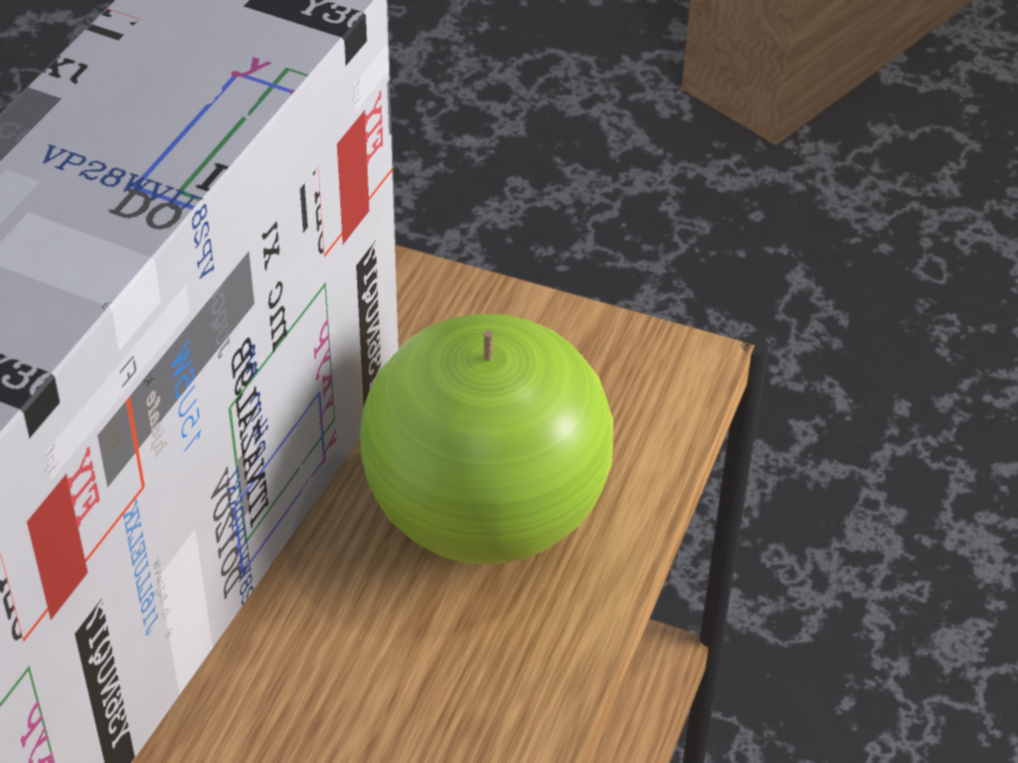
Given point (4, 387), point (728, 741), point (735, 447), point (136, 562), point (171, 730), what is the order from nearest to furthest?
point (4, 387), point (136, 562), point (171, 730), point (735, 447), point (728, 741)

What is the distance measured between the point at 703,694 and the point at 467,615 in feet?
0.804

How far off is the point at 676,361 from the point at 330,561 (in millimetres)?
139

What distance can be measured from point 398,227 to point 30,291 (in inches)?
71.34

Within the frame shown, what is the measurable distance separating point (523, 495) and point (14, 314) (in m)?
0.167

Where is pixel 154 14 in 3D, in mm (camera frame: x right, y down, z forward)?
(-95, -98, 560)

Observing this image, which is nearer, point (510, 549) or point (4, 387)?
point (4, 387)

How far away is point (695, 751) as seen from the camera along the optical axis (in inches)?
34.39

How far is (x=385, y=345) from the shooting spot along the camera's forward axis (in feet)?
2.168

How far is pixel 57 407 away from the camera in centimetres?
47.7

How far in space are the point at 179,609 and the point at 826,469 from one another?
60.66 inches

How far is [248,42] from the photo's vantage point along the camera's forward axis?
0.553m

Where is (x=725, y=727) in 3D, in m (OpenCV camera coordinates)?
(0.192, 0.308, 1.860)

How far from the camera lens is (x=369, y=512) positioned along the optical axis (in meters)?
0.649

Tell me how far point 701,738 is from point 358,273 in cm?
33.0

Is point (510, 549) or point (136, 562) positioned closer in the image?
point (136, 562)

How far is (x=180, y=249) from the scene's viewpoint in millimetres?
508

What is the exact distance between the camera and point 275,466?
0.610 metres

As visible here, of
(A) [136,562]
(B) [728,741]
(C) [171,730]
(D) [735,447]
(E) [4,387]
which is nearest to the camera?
(E) [4,387]

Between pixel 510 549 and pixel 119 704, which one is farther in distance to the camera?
pixel 510 549

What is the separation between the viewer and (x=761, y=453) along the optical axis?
6.822 ft

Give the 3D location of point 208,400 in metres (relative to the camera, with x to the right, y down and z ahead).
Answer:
(-0.079, 0.005, 0.552)

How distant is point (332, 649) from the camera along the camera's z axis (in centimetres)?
61.3
